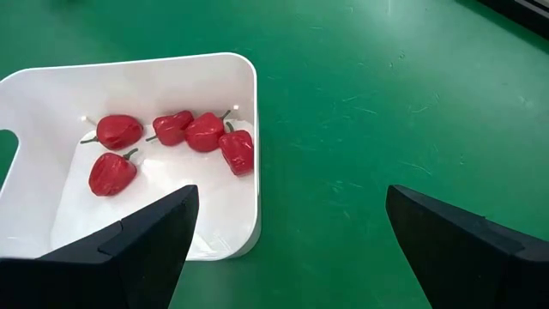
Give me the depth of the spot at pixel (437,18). It's roughly 12.5 in from the lens.
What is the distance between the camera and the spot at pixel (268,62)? 12.1 in.
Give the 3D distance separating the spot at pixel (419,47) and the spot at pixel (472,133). Just about 4.4 in.
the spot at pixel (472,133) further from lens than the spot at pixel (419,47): no
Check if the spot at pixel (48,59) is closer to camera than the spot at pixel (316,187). no
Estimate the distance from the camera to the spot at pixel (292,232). 9.1 in, roughly.
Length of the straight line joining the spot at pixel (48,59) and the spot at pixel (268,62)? Looks like 10.7 in.
